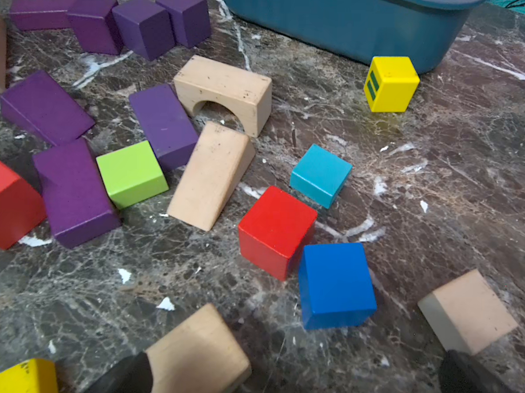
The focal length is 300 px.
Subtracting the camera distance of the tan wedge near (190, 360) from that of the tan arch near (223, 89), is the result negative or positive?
positive
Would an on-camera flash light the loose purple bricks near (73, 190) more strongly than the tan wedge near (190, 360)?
no
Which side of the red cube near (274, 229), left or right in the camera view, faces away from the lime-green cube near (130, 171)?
right
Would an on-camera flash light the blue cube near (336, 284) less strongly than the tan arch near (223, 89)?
no
